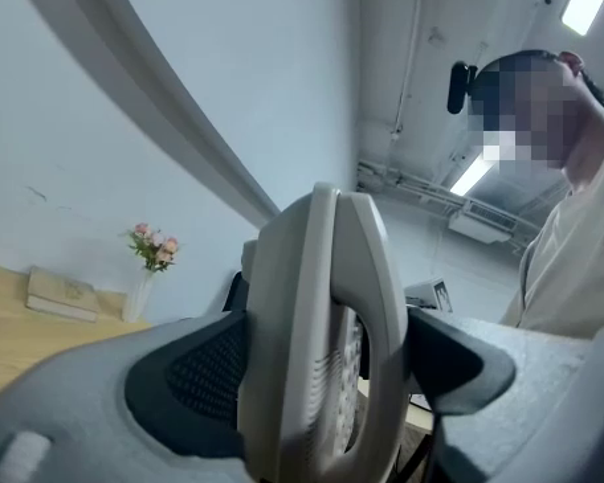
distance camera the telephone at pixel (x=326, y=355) 0.093 meters.
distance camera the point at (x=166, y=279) 0.902 meters.
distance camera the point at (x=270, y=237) 0.114 meters.
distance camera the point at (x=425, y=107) 1.616 meters.
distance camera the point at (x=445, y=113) 1.532 meters.
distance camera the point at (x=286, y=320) 0.102 meters.
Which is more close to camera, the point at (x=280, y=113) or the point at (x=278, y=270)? The point at (x=278, y=270).
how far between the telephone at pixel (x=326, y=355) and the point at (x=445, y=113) 2.522 meters.
